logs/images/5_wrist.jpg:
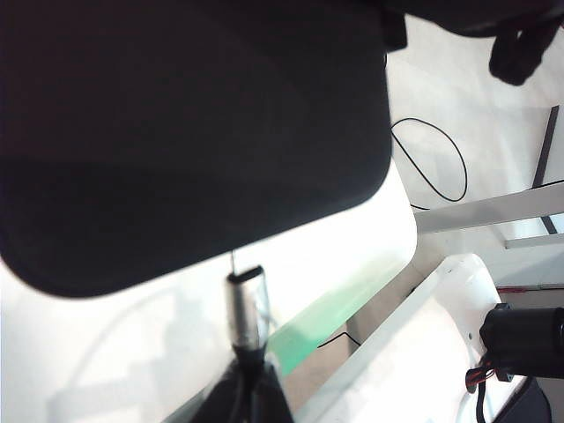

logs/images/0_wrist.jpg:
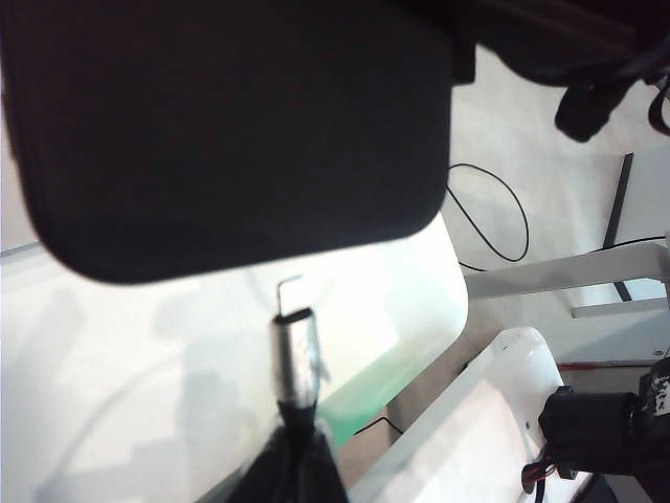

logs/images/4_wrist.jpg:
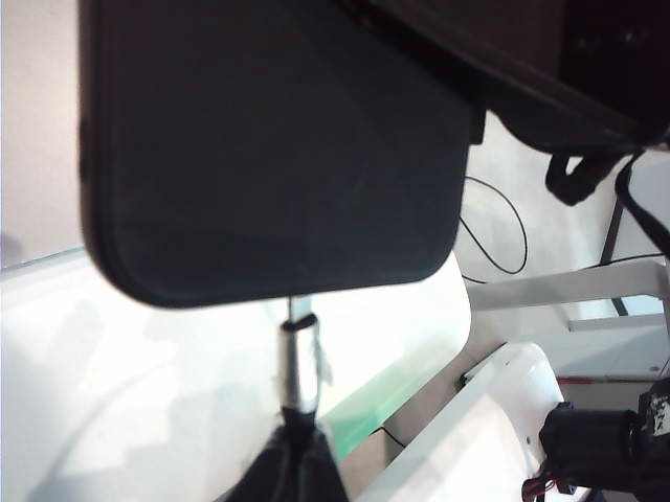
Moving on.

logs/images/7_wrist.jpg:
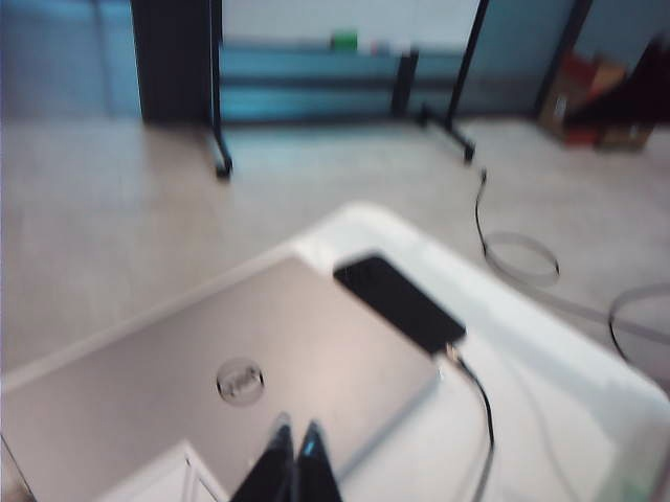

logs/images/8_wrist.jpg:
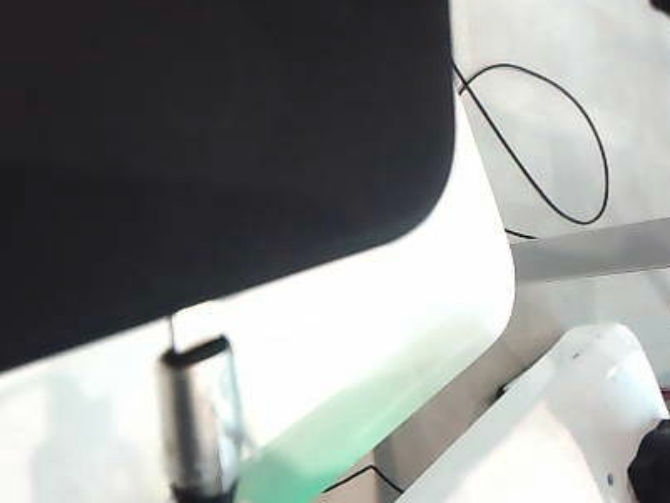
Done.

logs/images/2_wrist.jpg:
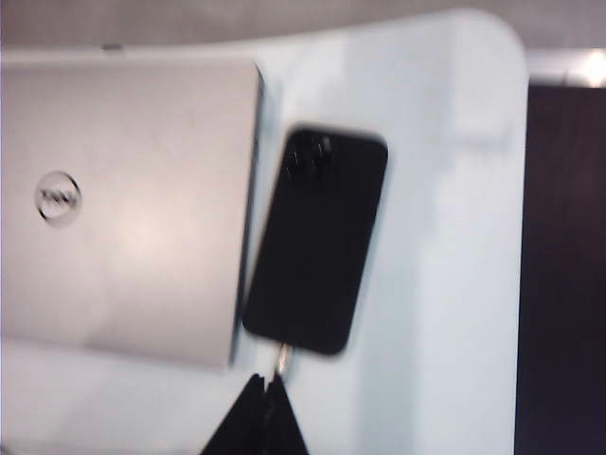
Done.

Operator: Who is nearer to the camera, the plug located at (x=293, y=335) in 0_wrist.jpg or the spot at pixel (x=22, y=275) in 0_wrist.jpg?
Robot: plug located at (x=293, y=335) in 0_wrist.jpg
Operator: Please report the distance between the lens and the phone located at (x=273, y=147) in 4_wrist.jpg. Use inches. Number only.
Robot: 3.2
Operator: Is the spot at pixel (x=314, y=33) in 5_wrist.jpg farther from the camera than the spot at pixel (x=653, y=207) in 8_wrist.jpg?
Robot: no
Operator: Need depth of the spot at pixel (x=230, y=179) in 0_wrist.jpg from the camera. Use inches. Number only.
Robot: 3.1
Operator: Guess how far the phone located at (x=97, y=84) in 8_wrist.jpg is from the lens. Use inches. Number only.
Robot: 2.9
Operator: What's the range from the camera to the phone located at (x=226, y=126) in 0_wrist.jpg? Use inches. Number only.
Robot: 3.0
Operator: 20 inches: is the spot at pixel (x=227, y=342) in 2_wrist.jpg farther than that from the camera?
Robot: no
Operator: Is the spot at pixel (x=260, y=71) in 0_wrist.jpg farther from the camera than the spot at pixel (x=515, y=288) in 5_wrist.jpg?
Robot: no
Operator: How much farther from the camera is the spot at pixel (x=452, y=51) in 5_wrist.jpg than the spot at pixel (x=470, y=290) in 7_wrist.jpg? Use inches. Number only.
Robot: 59.9
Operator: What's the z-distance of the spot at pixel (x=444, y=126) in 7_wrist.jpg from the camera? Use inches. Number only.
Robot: 105.9
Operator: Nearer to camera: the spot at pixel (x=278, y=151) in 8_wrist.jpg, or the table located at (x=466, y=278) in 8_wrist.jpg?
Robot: spot at pixel (x=278, y=151) in 8_wrist.jpg
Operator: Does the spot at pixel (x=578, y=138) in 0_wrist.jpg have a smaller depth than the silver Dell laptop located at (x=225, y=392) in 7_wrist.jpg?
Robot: yes
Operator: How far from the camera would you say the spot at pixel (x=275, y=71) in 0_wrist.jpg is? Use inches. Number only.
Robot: 3.1
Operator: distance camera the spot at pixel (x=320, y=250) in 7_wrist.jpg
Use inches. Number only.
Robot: 24.5
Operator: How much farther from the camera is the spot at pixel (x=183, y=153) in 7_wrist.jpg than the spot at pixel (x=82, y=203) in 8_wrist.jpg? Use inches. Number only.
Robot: 82.5
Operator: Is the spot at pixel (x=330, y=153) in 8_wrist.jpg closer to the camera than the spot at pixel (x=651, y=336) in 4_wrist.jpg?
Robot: yes
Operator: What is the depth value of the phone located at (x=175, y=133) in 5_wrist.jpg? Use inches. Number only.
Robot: 2.7
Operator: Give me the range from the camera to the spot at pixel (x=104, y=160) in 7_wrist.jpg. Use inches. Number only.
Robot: 79.5
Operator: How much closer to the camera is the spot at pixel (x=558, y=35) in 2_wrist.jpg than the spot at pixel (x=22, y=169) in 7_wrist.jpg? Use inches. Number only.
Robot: 35.4
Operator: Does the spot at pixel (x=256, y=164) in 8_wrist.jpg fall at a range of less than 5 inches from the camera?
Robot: yes
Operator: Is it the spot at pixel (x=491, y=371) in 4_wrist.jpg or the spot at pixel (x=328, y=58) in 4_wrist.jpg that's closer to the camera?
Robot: spot at pixel (x=328, y=58) in 4_wrist.jpg
